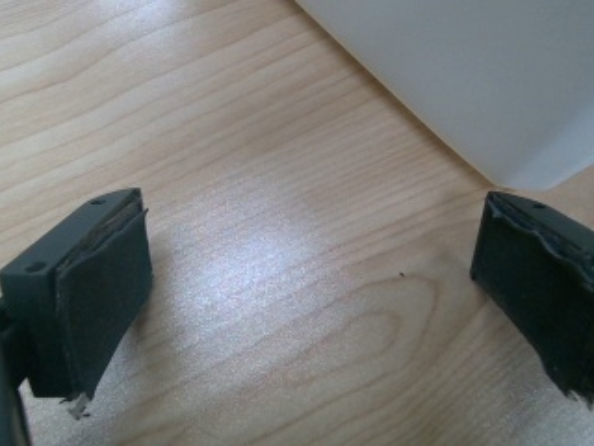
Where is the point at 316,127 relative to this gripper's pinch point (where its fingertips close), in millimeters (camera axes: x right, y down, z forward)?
(-1, -37, 15)

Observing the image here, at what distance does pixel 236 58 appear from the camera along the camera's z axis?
138mm

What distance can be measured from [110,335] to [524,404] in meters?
0.096

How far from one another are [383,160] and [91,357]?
94mm

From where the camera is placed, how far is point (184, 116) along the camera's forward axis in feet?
0.416

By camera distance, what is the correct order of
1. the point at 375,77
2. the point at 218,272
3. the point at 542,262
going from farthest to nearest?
the point at 375,77 > the point at 218,272 > the point at 542,262

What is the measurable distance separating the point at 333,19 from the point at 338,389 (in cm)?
11.5

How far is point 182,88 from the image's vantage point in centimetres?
13.1

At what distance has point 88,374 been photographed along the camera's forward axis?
2.70 inches

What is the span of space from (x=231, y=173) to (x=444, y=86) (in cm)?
6.6

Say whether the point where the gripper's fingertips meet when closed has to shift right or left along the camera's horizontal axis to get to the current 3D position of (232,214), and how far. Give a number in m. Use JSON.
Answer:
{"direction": "left", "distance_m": 0.025}

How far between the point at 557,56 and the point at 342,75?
67 millimetres

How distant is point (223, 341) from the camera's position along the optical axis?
9.9 centimetres

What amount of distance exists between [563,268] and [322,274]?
5.4 centimetres

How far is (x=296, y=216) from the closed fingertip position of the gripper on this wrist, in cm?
1.1

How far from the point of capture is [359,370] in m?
0.098

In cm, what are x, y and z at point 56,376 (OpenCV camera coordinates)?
(-3.9, 2.5, 6.4)

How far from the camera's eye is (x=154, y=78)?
13.2 centimetres

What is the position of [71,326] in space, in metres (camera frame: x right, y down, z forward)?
(-0.037, 0.017, 0.064)

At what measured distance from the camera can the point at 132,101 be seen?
0.128 meters

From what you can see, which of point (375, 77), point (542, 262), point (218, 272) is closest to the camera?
point (542, 262)

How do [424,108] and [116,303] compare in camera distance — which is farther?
[424,108]

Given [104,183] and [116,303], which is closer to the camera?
[116,303]

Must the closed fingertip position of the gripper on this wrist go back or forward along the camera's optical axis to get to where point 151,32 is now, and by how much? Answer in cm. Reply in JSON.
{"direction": "forward", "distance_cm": 2.8}

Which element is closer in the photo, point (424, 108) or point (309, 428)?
point (309, 428)

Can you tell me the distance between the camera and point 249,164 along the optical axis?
0.121 m

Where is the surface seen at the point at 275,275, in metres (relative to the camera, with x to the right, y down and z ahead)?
(-0.006, 0.014, 0.107)
